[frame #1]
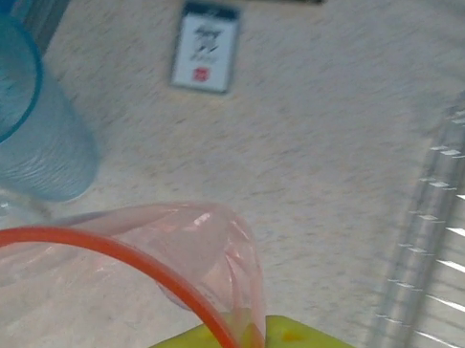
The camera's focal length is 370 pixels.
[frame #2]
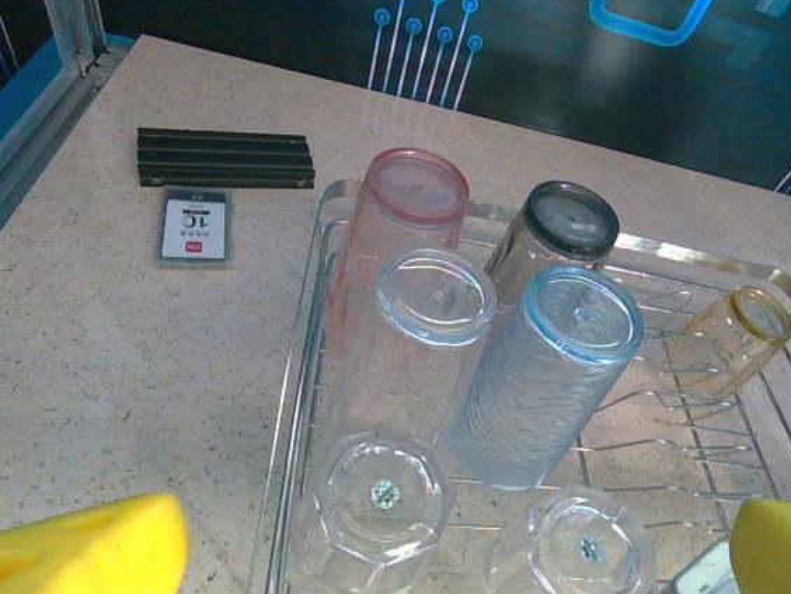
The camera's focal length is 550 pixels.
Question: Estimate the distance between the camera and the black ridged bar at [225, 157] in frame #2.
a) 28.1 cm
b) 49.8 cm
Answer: b)

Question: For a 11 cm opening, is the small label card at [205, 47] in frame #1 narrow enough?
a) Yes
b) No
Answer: a)

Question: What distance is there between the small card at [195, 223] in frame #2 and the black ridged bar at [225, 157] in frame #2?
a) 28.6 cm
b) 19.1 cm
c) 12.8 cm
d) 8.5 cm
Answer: d)

